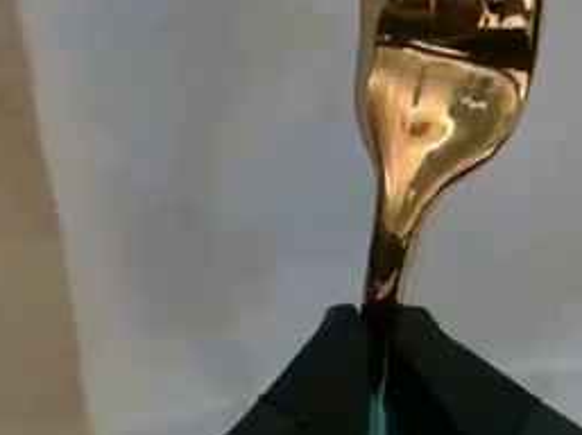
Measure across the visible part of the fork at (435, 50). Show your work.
Physical size ~ 2.4 cm
Endpoints: (359, 55), (535, 44)
Size in pixels = sqrt((535 - 359)**2 + (55 - 44)**2) = 176 px
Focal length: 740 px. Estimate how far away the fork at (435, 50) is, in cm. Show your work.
Distance = focal length * physical size / size in pixels = 740 * 2.4 / 176 = 10.1 cm
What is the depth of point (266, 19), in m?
0.113
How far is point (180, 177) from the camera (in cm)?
12.1
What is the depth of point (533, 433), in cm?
6.4
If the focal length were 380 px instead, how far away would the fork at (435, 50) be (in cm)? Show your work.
Distance = focal length * physical size / size in pixels = 380 * 2.4 / 176 = 5.2 cm
